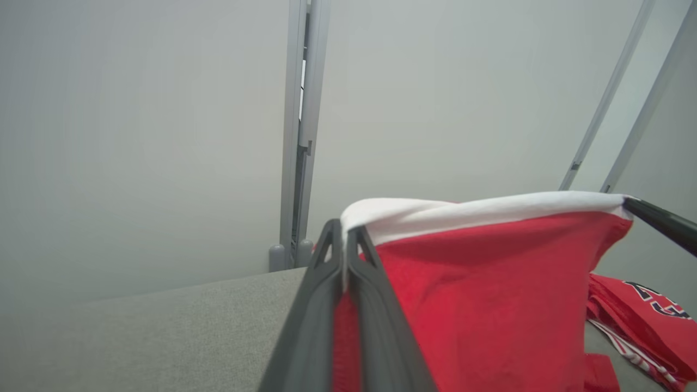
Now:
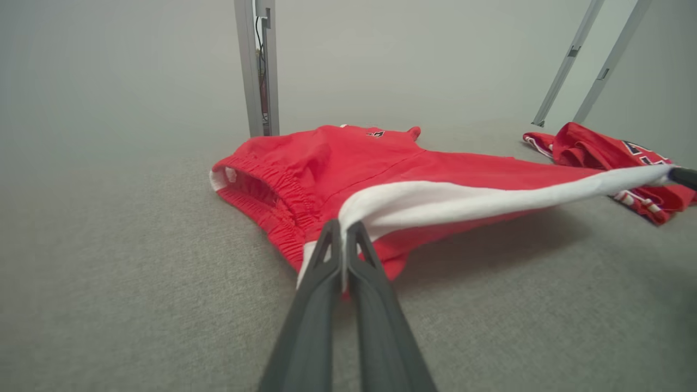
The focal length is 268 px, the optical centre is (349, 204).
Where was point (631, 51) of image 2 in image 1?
[630, 172]
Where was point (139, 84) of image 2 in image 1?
[191, 197]
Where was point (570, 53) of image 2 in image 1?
[573, 167]
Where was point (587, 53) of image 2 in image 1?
[588, 169]
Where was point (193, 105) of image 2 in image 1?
[233, 215]
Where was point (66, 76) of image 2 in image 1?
[128, 190]
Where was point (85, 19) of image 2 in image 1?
[155, 147]
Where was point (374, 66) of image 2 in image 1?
[396, 182]
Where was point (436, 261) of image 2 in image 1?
out of view
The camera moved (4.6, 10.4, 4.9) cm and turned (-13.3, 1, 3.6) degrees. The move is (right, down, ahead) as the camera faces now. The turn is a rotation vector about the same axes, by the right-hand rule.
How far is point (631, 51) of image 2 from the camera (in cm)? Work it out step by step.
Match in image 1: (630, 172)
Lens distortion: too large to triangulate
Depth ≈ 74.5 cm
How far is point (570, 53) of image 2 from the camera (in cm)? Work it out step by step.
Match in image 1: (573, 167)
Lens distortion: too large to triangulate
Depth ≈ 88.2 cm
